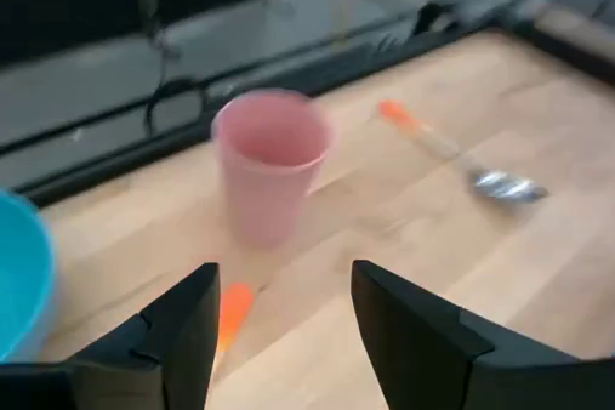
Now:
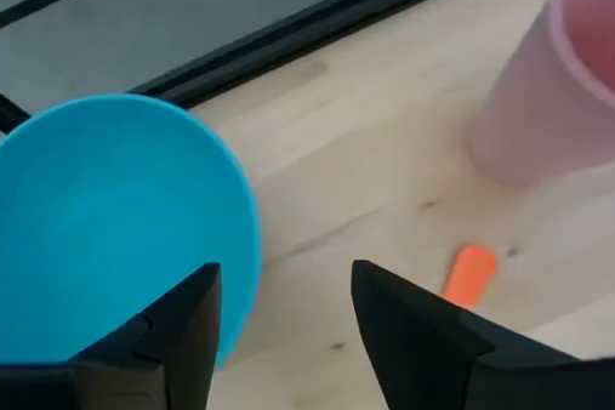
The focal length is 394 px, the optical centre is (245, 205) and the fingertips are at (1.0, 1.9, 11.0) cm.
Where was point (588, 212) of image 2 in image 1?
[306, 258]
